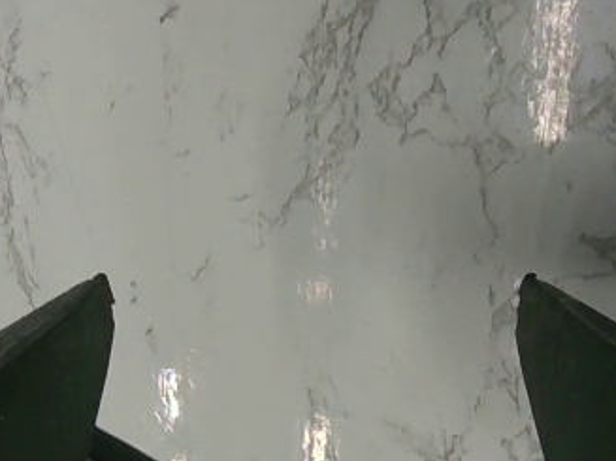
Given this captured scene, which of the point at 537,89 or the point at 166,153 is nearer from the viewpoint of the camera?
the point at 537,89

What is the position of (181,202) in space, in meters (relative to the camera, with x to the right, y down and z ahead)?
(-0.039, -0.009, 0.229)

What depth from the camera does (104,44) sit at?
0.235m

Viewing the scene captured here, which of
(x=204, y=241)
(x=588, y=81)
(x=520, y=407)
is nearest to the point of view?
(x=588, y=81)

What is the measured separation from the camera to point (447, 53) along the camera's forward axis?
0.529 ft

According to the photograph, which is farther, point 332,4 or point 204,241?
point 204,241

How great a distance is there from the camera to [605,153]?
145mm

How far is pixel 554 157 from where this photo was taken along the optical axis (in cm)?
15.1

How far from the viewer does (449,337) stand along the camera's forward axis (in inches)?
7.03

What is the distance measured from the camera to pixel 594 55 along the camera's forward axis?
0.142m

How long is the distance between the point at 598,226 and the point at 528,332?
2.8 cm

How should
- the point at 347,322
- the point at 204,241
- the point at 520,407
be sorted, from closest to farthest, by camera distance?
1. the point at 520,407
2. the point at 347,322
3. the point at 204,241

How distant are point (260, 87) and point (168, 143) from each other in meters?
0.043

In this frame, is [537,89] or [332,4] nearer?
[537,89]

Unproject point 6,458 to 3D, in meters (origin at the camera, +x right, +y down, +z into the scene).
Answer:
(-0.041, 0.031, 0.101)

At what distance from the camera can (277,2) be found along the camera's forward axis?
0.187m

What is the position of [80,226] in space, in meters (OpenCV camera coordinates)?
(-0.082, -0.002, 0.267)

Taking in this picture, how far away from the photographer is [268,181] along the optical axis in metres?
0.204

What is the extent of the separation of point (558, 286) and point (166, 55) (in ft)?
0.427

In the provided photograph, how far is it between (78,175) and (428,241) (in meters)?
0.140

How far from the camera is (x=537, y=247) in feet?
0.520

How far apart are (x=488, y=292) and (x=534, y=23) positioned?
0.061m

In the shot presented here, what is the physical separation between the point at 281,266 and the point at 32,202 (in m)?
0.125
